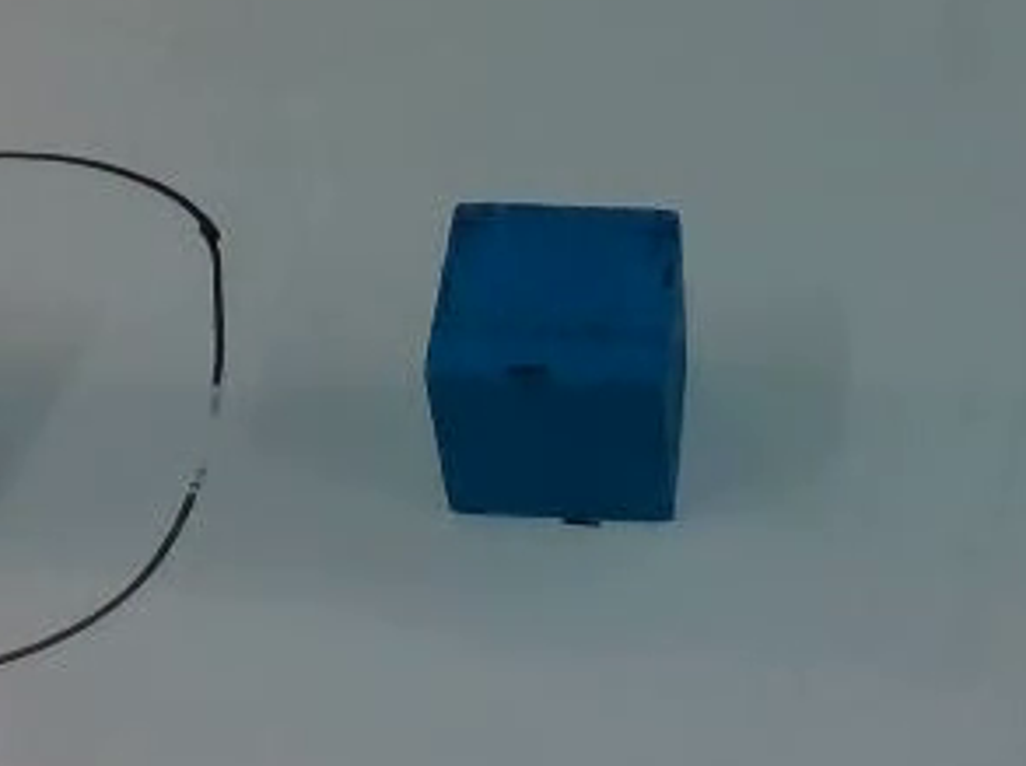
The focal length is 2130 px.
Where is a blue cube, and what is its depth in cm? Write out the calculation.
Location: (558, 327)
Edge pixels: (549, 515), (561, 207)
Span in pixels = √((561 - 549)² + (515 - 207)²) = 308 px
Real span ≈ 6.7 cm
Distance = focal length · real span / span in pixels = 2130 · 6.7 / 308 = 46.3 cm
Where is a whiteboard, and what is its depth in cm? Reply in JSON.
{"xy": [155, 54], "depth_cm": 57.4}
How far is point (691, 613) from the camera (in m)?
0.450
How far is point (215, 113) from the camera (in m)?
0.558
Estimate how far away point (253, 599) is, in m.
0.457
